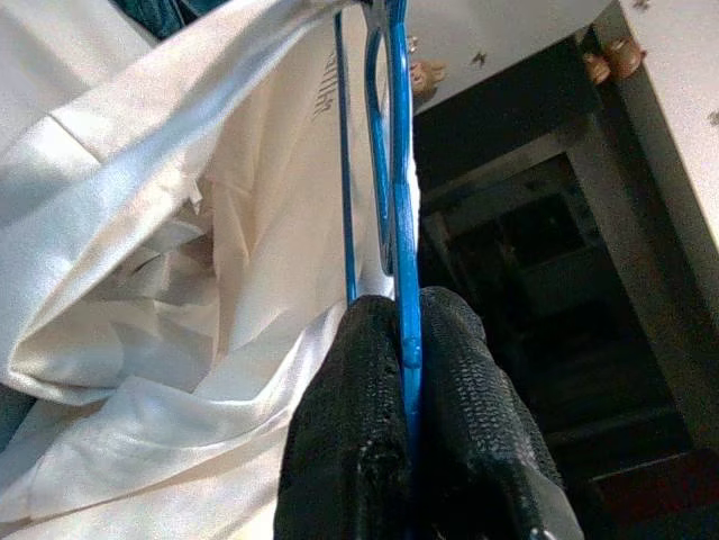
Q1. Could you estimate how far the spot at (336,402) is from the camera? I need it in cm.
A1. About 6.2 centimetres.

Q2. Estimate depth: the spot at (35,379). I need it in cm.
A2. It's 19.0 centimetres away.

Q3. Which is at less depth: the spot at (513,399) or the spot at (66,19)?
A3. That's the spot at (513,399).

